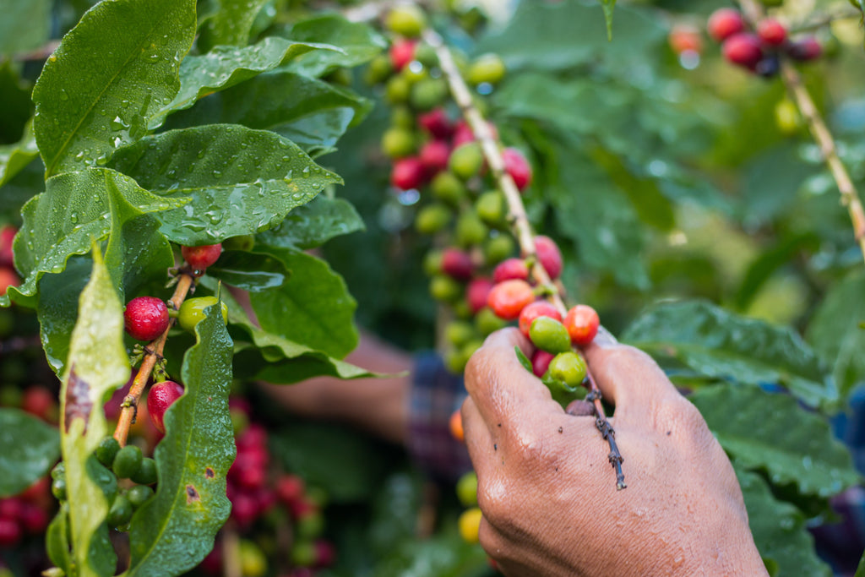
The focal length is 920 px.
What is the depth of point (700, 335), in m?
0.421
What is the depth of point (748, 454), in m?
0.382
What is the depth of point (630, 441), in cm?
32.1
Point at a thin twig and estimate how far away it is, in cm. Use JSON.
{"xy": [516, 218], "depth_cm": 40.5}
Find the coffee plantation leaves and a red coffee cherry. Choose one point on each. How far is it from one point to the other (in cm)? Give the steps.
Coffee plantation leaves: at (223, 180), depth ≈ 31.5 cm
Red coffee cherry: at (162, 401), depth ≈ 30.2 cm
Gap in the image plane ≈ 7.6 cm
Depth gap = 31.5 − 30.2 = 1.3 cm
Distance = √(gap in the image plane² + depth gap²) = √(7.6² + 1.3²) = 7.7 cm
